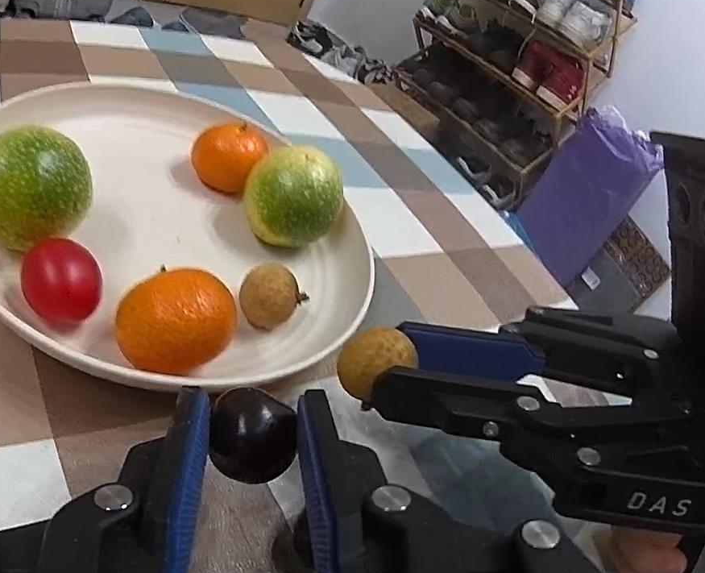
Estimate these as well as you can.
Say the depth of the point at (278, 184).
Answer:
25 centimetres
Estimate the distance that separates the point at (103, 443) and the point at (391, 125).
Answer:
48 centimetres
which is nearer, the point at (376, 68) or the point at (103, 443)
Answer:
the point at (103, 443)
